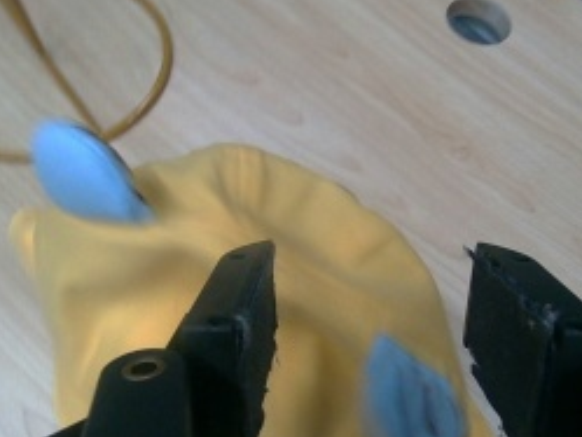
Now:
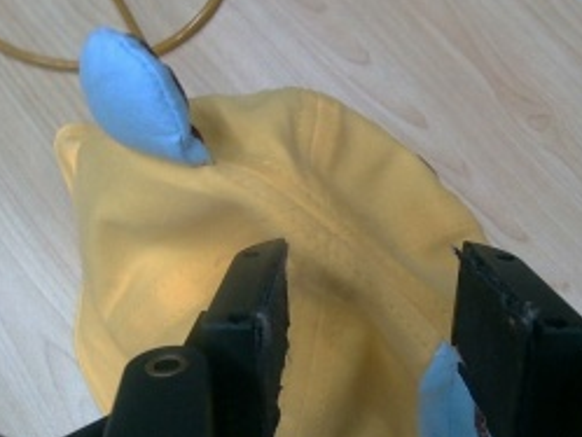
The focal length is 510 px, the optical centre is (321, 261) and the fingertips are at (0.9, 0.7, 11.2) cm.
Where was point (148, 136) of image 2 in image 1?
[99, 206]
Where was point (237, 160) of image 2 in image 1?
[177, 213]
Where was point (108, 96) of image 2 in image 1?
[62, 177]
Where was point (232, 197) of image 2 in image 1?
[179, 246]
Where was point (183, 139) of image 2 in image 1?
[130, 203]
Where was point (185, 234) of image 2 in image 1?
[142, 287]
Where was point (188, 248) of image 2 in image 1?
[146, 300]
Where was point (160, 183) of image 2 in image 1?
[113, 245]
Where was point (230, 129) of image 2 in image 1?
[167, 188]
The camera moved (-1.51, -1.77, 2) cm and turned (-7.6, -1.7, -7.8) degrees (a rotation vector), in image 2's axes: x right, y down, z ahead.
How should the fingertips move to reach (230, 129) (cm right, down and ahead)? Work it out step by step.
Match in image 1: (167, 188)
Lens distortion: small
Corrected for the turn = (167, 188) rotated by (7.6, 1.7, 7.8) degrees = (195, 98)
Shift in x = 195 - 230 = -35 px
Pixels from centre = 195 - 321 = -126 px
Depth = (focal length * move right - pixels from centre * move ahead) / shift = (510 * (-1.51) - (-126) * 2) / (-35) = (-770.1 - (-252)) / (-35) = -518.1 / (-35) = 14.8 cm
Right of the camera = (x - centre x) * depth / focal length = (230 - 321) * 14.8 / 510 = -2.6 cm
Down from the camera = (y - centre y) * depth / focal length = (129 - 261) * 14.8 / 510 = -3.8 cm
From the fingertips = (right, down, depth) - fingertips = (-2.6, -3.8, 14.8) - (0.9, 0.7, 11.2) = (-3.5, -4.5, 3.6) cm
Between the fingers? no
